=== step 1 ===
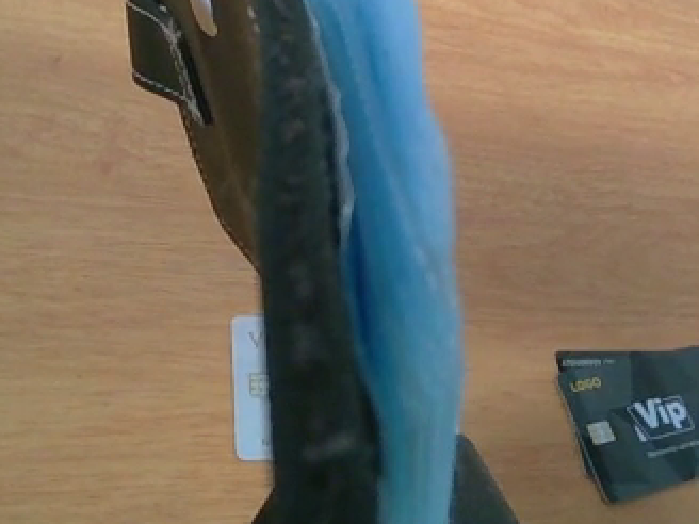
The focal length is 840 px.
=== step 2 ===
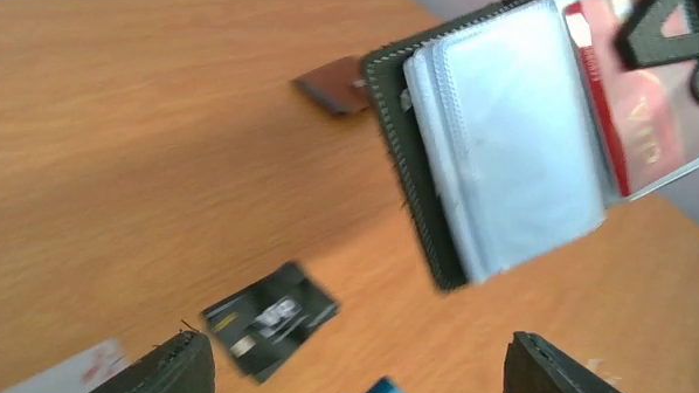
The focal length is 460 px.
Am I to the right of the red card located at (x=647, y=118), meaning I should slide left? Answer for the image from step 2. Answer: No.
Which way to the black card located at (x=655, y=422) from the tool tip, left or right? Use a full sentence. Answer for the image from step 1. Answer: In the photo, the black card located at (x=655, y=422) is found to the right of the gripper.
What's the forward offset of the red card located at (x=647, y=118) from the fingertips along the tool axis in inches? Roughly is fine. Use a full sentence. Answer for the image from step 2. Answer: The approach-axis offset between the TCP and the red card located at (x=647, y=118) is 4 inches.
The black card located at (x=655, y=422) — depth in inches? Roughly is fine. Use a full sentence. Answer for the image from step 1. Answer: The estimated depth of the black card located at (x=655, y=422) from the camera is 14 inches.
